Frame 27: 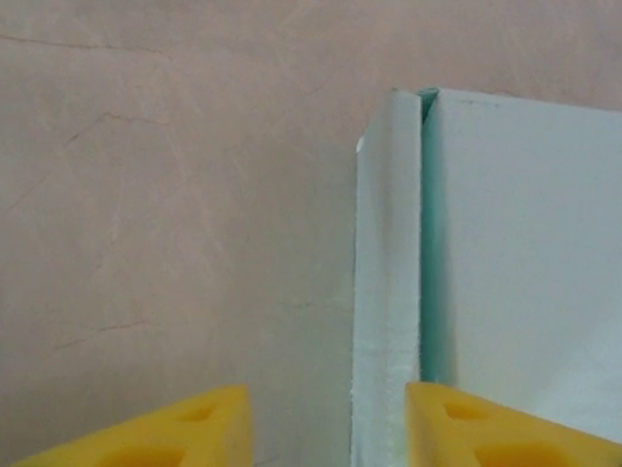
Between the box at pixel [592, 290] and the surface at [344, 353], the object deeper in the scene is the surface at [344, 353].
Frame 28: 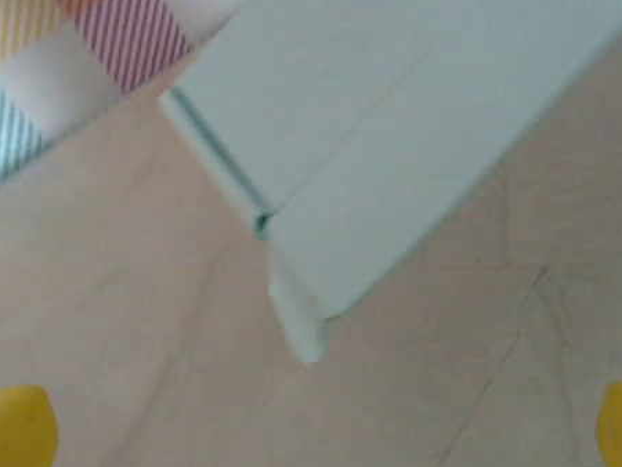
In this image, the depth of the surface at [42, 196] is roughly 46.0 cm.
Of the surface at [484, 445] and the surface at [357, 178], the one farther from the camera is the surface at [484, 445].
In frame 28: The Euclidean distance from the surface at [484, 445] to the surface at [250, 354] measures 12.2 cm.
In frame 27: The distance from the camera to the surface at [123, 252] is 10.7 cm.
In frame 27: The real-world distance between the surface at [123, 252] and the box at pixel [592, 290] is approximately 9.6 cm.
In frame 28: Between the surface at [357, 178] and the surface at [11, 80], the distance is 46.6 cm.
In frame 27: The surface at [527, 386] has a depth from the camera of 10.5 cm.
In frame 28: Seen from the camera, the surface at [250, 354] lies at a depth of 28.2 cm.
